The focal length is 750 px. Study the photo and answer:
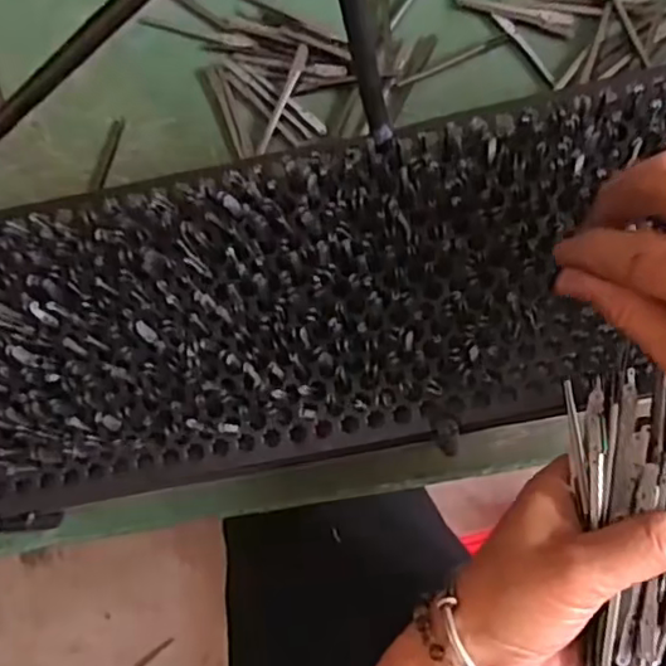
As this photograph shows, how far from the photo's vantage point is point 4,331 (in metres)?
0.351

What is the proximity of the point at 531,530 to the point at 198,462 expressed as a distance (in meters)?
0.151

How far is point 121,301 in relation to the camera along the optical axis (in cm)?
34.4

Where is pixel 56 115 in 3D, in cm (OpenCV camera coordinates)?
(-15.9, -12.3, 46.9)

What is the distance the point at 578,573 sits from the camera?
0.250m

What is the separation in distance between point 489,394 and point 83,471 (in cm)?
18.5

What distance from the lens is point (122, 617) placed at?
102.7 centimetres

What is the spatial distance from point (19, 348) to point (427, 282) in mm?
184

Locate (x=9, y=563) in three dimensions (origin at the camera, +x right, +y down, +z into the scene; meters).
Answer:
(-0.451, 0.331, 1.073)

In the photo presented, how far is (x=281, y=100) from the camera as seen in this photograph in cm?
43.7

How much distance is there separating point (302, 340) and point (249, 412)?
0.136 feet

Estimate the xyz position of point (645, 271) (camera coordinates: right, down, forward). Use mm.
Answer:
(103, -19, 240)

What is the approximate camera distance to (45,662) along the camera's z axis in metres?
1.074

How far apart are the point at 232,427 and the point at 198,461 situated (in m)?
0.023

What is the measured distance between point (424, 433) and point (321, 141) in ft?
0.625

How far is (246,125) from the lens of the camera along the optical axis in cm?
44.2

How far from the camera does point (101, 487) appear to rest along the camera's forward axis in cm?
34.7

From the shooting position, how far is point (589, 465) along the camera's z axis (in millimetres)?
276
